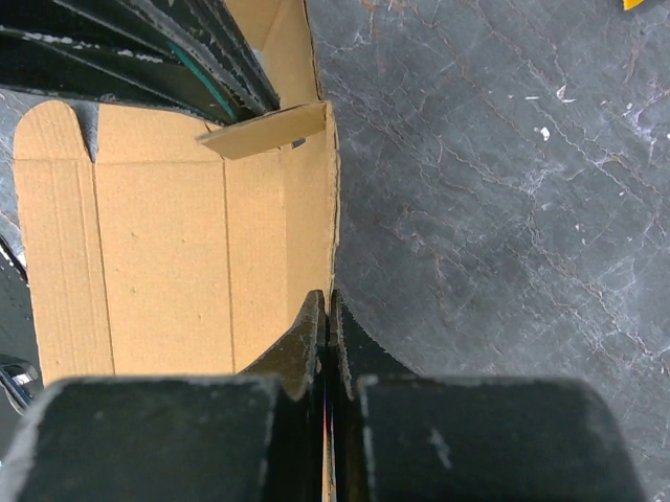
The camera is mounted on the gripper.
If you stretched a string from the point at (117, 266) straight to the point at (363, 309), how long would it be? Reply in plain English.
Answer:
Around 16.7 centimetres.
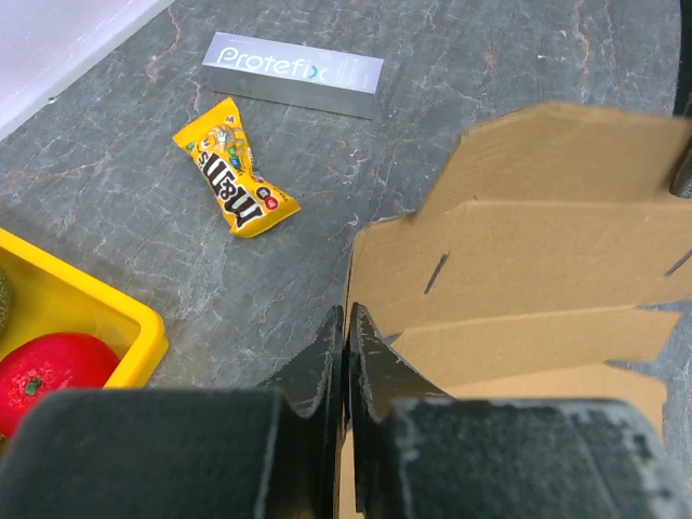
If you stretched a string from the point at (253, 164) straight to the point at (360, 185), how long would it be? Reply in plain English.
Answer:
Around 10.1 centimetres.
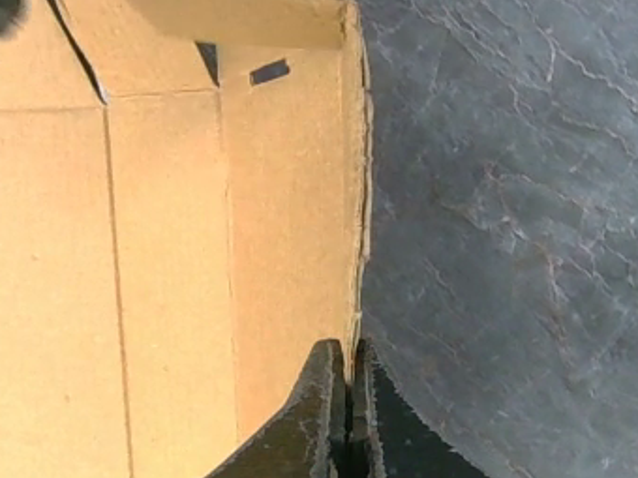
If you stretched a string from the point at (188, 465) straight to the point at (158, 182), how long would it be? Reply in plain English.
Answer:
Around 10.6 centimetres.
